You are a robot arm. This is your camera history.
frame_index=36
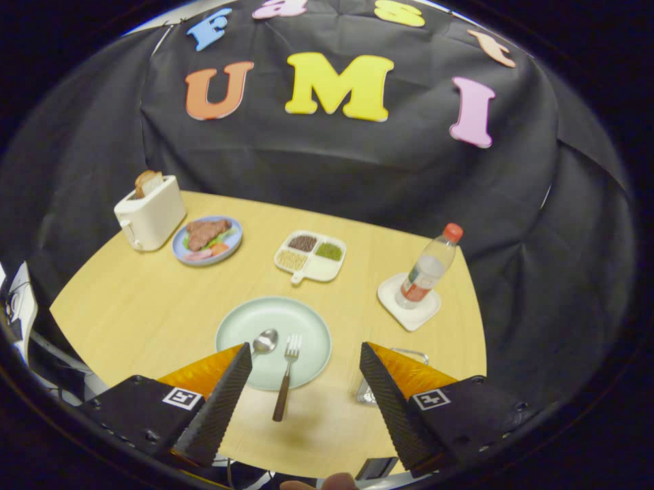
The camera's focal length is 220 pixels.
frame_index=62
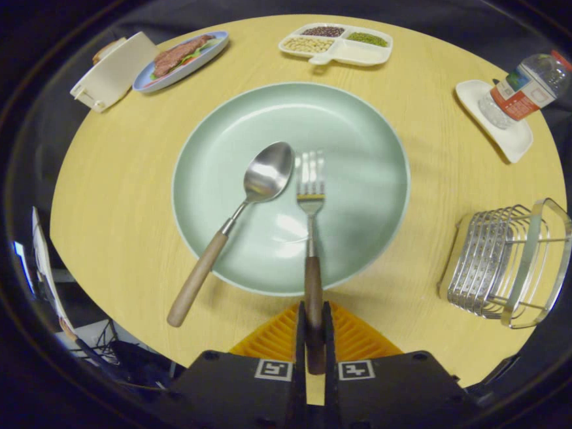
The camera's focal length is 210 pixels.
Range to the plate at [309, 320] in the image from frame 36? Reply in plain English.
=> The distance between the lens and the plate at [309, 320] in the image from frame 36 is 0.38 m.
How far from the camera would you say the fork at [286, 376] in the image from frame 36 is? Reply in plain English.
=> Measured from the camera, the fork at [286, 376] in the image from frame 36 is 0.28 m away.
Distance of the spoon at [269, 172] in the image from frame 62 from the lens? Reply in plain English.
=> The z-distance from the camera to the spoon at [269, 172] in the image from frame 62 is 0.18 m.
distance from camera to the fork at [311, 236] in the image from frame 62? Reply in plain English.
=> The range from the camera to the fork at [311, 236] in the image from frame 62 is 0.16 m.
